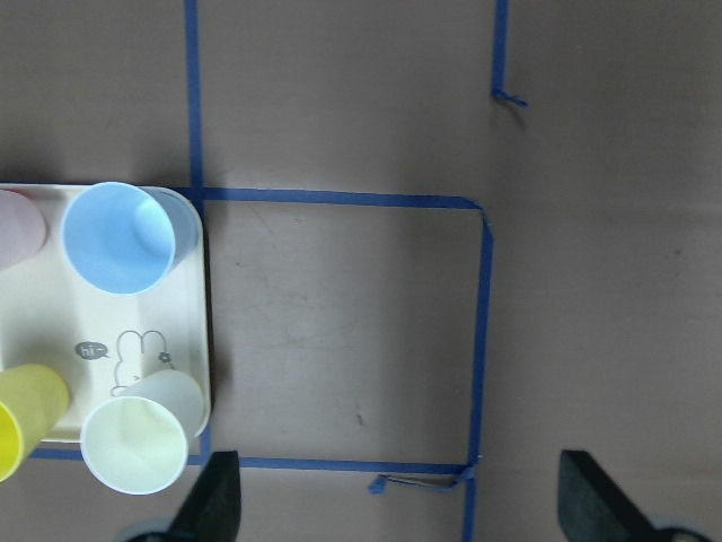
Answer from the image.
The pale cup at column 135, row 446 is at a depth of 43 cm.
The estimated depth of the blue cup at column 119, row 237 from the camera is 41 cm.
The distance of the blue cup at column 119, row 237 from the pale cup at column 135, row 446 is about 17 cm.
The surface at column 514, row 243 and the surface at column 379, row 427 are 20 cm apart.
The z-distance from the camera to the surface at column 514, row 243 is 44 cm.
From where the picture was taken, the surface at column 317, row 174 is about 43 cm away.
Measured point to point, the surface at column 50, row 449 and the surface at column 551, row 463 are 45 cm apart.
